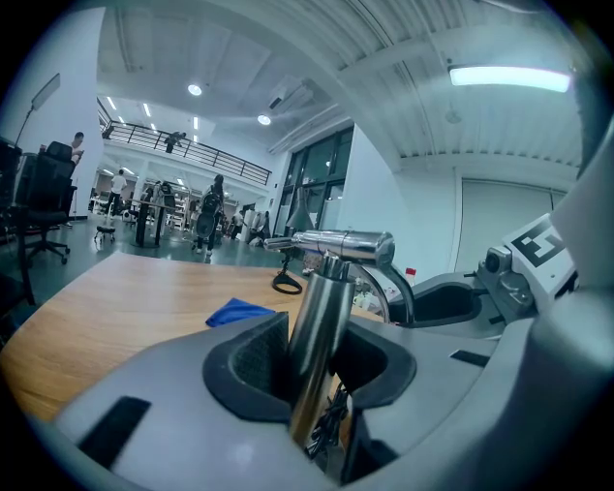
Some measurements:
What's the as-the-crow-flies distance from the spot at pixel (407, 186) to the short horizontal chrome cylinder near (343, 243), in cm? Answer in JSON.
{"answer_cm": 305.3}
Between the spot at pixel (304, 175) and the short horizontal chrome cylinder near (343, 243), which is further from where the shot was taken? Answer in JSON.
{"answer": "spot at pixel (304, 175)"}
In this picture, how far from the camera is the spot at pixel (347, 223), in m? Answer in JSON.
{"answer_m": 3.131}
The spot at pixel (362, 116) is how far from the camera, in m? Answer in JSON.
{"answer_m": 1.394}
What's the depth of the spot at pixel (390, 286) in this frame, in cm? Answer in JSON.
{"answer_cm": 228.8}
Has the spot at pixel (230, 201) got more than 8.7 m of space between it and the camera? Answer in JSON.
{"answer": false}
